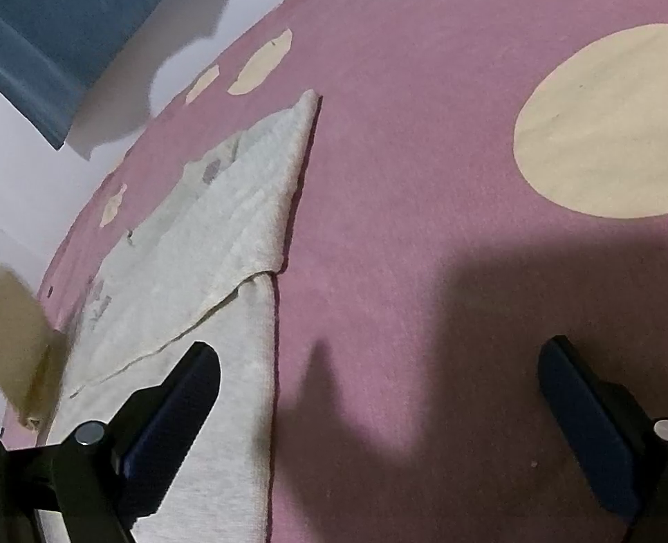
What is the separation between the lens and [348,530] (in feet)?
0.392

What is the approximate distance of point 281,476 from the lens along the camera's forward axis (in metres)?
0.149

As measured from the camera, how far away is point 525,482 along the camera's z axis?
0.304 ft

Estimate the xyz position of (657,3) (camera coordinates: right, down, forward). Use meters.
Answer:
(0.144, -0.118, 0.121)

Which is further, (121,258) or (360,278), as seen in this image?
(121,258)

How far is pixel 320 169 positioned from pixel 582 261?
16.7 centimetres

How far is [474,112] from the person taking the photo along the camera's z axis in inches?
6.87

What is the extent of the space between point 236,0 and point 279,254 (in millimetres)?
677

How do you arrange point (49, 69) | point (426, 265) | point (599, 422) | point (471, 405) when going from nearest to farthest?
point (599, 422) → point (471, 405) → point (426, 265) → point (49, 69)

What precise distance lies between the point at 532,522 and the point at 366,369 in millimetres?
79

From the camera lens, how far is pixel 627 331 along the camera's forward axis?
9.1 centimetres

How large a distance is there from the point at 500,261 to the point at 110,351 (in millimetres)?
348

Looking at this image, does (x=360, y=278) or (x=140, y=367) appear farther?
(x=140, y=367)

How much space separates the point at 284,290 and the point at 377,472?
0.342 feet

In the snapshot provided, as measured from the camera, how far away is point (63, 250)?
0.943 metres

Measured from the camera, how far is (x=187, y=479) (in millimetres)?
178

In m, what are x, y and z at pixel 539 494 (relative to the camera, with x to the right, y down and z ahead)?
(0.050, 0.058, 0.088)

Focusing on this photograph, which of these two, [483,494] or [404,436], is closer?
[483,494]

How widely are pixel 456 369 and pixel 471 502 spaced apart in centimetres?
4.2

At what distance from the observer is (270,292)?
20.7cm

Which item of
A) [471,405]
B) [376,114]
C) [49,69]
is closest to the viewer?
[471,405]

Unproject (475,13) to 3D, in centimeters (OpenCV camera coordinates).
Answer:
(8.5, -15.9, 21.8)

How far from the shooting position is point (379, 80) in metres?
0.251
